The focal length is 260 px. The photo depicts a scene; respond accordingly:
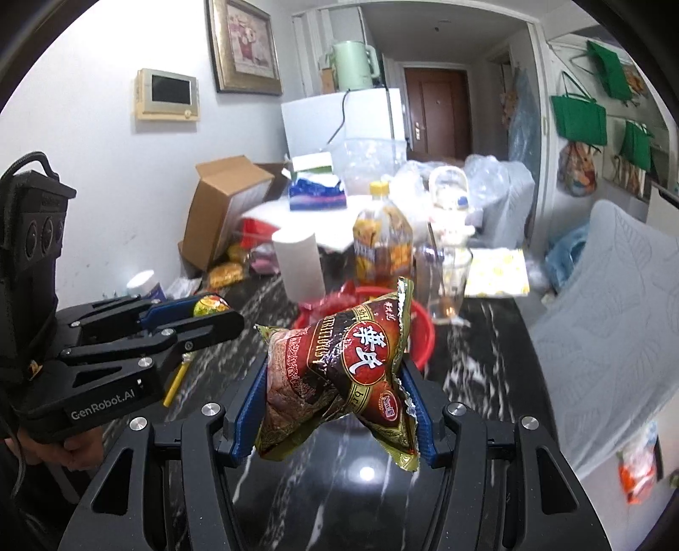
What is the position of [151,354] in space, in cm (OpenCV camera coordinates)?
(-7.9, 2.8, 9.0)

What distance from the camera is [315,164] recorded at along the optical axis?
755mm

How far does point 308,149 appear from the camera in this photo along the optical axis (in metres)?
1.003

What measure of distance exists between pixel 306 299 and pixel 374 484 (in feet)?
1.083

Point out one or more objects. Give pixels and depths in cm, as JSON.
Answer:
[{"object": "brown snack bag", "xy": [340, 365], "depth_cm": 9.6}]

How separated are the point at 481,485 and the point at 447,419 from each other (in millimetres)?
32

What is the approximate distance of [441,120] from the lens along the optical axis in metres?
2.920

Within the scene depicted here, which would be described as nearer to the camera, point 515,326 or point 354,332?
point 354,332

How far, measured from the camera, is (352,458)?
0.239 m

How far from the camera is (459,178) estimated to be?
473mm

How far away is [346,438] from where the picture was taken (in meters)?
0.261

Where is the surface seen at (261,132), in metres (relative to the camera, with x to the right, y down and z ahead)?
(-0.310, -0.668, 0.937)

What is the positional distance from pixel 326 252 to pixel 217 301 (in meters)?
0.503

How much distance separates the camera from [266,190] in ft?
2.261

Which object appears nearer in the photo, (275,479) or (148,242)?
(275,479)

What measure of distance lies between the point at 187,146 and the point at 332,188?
0.449m

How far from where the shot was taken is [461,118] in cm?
279.1

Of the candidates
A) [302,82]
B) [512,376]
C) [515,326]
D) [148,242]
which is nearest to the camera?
[512,376]
